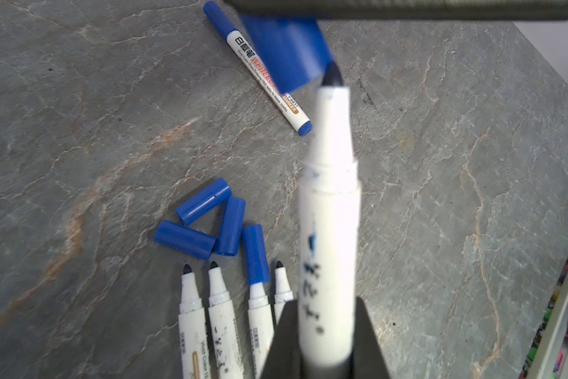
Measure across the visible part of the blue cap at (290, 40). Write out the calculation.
Real span ≈ 1.3 cm
Opposite edges: (260, 56), (318, 26)
Apparent span = sqrt((318 - 260)^2 + (56 - 26)^2) = 65 px
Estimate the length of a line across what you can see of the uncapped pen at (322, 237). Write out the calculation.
Real span ≈ 1.2 cm
Opposite edges: (299, 237), (358, 238)
Apparent span = sqrt((358 - 299)^2 + (238 - 237)^2) = 59 px
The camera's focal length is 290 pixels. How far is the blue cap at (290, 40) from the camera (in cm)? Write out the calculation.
Distance = focal length * real span / apparent span = 290 * 1.3 / 65 = 5.8 cm
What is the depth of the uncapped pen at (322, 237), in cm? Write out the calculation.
Distance = focal length * real span / apparent span = 290 * 1.2 / 59 = 5.9 cm
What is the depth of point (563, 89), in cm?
43.8
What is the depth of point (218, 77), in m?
0.24
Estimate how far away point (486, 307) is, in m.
0.24
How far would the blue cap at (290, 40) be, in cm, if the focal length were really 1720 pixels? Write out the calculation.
Distance = focal length * real span / apparent span = 1720 * 1.3 / 65 = 34.4 cm
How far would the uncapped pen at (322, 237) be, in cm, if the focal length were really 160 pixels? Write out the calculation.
Distance = focal length * real span / apparent span = 160 * 1.2 / 59 = 3.3 cm
